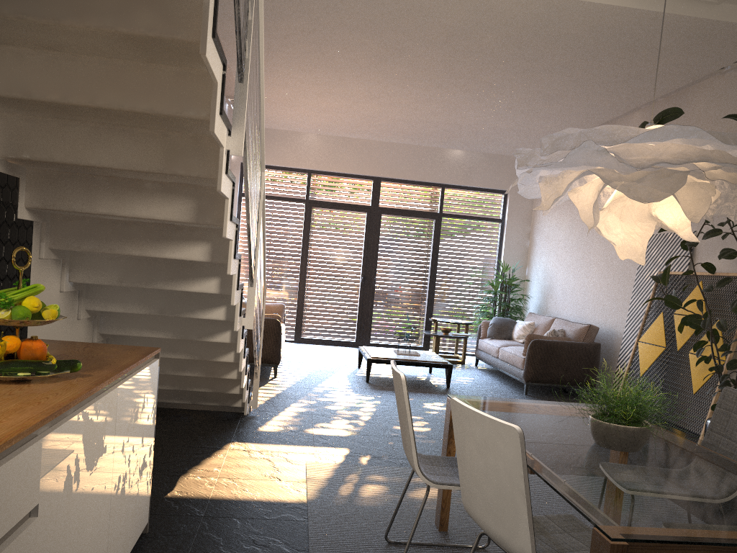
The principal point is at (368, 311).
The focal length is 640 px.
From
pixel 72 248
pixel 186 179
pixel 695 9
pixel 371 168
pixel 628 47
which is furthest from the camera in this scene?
pixel 371 168

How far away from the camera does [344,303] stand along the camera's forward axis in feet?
35.8

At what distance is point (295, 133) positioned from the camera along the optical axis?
10.4m

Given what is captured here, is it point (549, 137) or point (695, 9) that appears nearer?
point (549, 137)

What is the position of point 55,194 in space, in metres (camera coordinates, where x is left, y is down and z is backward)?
(1.36, -0.51, -2.77)

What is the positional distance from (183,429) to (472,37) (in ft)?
13.4

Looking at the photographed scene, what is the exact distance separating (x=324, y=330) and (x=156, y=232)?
7838mm

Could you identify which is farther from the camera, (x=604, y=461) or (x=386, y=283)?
(x=386, y=283)

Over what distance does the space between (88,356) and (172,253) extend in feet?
2.45

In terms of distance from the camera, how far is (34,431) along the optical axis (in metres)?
1.56

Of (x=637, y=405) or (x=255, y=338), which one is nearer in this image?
(x=637, y=405)

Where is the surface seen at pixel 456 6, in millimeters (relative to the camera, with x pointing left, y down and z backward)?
(-683, -2359, -4935)

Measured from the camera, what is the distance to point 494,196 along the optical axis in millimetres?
11064

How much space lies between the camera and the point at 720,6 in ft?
15.6

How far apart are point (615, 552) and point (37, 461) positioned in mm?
1475

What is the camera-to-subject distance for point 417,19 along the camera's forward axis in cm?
525

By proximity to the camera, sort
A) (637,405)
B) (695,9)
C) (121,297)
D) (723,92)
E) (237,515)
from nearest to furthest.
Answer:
(637,405)
(237,515)
(121,297)
(695,9)
(723,92)

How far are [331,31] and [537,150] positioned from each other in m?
3.96

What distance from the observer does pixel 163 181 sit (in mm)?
2809

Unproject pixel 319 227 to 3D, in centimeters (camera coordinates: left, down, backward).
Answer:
(82, -141, -1077)

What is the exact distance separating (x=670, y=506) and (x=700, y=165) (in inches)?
47.1

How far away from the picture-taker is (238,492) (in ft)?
12.0

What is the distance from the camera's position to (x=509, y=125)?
27.9ft
